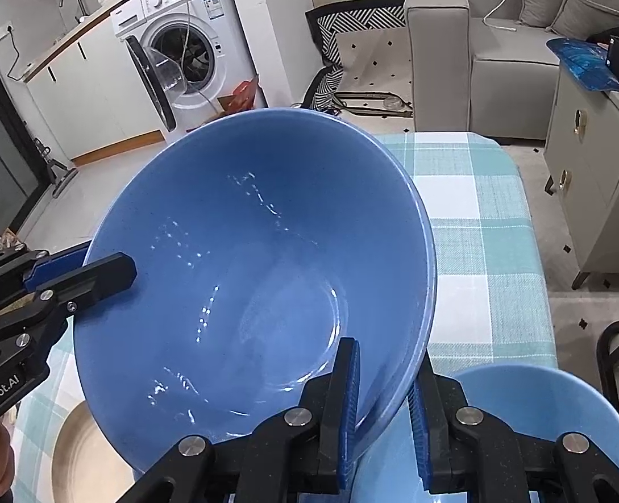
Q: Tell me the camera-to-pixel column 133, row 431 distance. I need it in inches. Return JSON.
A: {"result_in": 5.0}
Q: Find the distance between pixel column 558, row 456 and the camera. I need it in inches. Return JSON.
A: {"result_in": 1.9}
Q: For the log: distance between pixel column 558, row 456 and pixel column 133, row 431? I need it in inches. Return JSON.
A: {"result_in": 6.3}
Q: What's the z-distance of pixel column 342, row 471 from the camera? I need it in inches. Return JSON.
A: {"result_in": 2.4}
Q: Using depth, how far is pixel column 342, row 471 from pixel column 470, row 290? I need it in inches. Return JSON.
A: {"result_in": 10.7}
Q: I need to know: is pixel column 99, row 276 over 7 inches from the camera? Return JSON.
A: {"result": false}
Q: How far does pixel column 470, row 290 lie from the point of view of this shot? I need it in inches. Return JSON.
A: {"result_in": 11.5}
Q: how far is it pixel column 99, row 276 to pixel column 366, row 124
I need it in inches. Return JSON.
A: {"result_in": 52.4}
